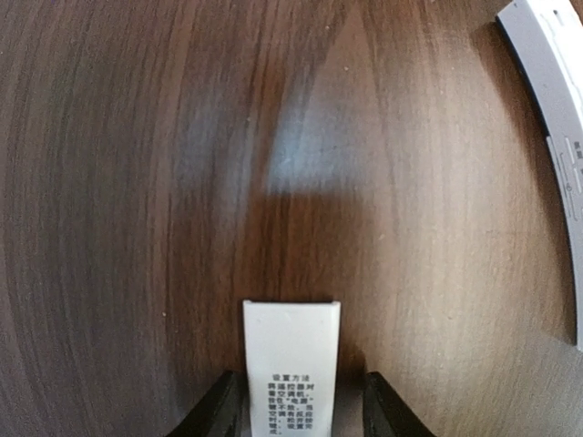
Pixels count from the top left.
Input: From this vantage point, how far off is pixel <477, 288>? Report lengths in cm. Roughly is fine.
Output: 9 cm
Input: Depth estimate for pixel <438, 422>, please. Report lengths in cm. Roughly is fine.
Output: 10 cm
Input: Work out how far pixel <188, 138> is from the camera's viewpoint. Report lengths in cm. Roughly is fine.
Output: 9 cm
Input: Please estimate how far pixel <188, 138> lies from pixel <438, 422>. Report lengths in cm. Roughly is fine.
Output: 14 cm
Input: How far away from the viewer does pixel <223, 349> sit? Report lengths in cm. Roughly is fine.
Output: 9 cm
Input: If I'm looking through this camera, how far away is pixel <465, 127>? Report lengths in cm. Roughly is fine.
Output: 9 cm
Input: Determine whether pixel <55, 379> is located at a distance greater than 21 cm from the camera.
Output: No
